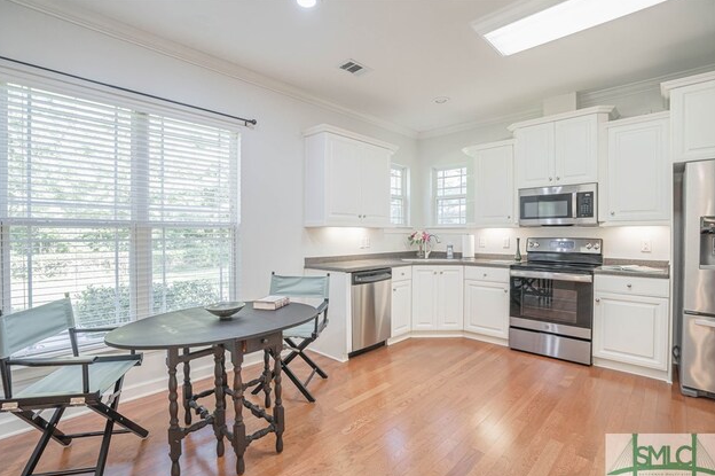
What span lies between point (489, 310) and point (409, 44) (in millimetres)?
2811

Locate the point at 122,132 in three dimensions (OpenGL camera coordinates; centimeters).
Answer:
(-174, 78, -256)

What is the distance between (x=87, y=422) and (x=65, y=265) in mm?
1062

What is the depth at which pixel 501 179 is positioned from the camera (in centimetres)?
409

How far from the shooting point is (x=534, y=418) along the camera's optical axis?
7.70ft

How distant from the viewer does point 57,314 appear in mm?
2013

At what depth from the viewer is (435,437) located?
2.12 metres

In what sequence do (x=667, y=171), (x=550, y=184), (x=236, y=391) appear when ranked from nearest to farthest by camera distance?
(x=236, y=391)
(x=667, y=171)
(x=550, y=184)

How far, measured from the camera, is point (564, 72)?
3.27 m

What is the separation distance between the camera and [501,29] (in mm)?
2547

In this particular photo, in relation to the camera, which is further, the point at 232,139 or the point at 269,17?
the point at 232,139

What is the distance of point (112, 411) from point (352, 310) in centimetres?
203

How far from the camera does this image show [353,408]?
2477 millimetres

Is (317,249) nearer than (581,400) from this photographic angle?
No

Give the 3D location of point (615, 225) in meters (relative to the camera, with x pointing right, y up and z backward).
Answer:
(2.51, 0.12, -3.38)

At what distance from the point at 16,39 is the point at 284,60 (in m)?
1.76

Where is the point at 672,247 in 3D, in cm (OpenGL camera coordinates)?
(260, -8, -288)

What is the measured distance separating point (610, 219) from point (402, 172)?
2.68 meters

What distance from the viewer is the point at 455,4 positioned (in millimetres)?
2296

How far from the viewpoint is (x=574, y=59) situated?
9.84ft

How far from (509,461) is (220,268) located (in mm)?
2565

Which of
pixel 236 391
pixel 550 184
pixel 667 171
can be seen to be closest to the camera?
pixel 236 391

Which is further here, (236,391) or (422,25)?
(422,25)
